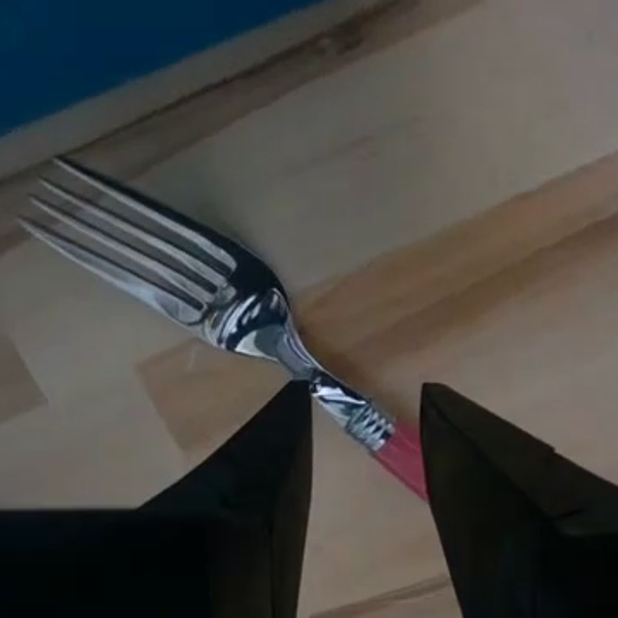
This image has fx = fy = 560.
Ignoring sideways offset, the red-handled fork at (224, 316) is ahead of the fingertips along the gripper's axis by 1.5 inches.
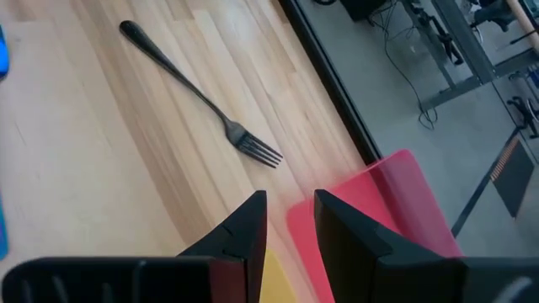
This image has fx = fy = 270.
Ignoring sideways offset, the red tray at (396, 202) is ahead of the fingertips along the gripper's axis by 9.2 inches.
